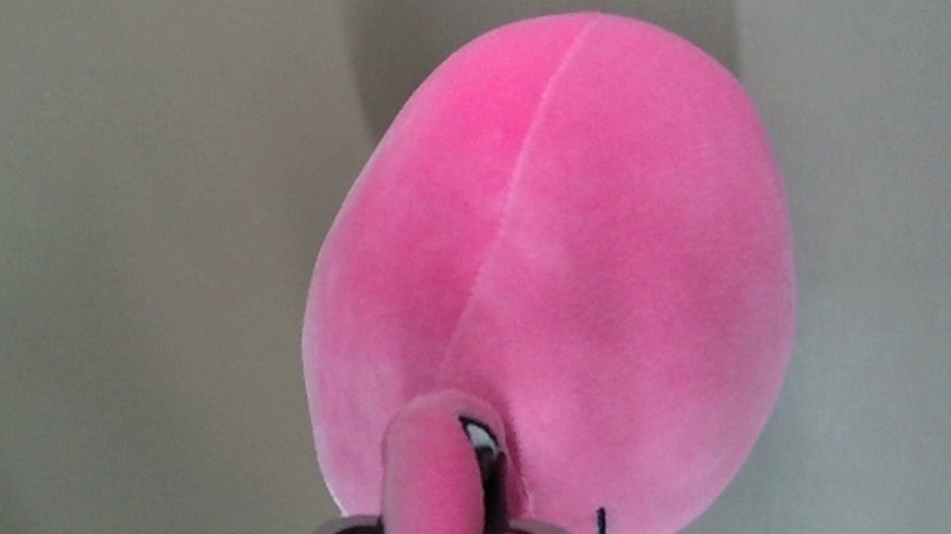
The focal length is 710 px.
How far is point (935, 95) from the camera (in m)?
0.242
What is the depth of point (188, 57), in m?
0.314
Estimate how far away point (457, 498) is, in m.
0.120
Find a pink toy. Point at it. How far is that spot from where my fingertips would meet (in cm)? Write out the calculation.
Where the fingertips would meet: at (454, 522), depth ~ 16.4 cm
Pink toy: at (555, 266), depth ~ 16.9 cm
Forward = object depth - fingertip depth = 16.9 - 16.4 = 0.5 cm
Right of the fingertips ~ 2.4 cm
Down from the fingertips ~ -6.0 cm
Total distance = sqrt(forward**2 + right**2 + down**2) = sqrt(0.5**2 + 2.4**2 + (-6.0)**2) = 6.5 cm
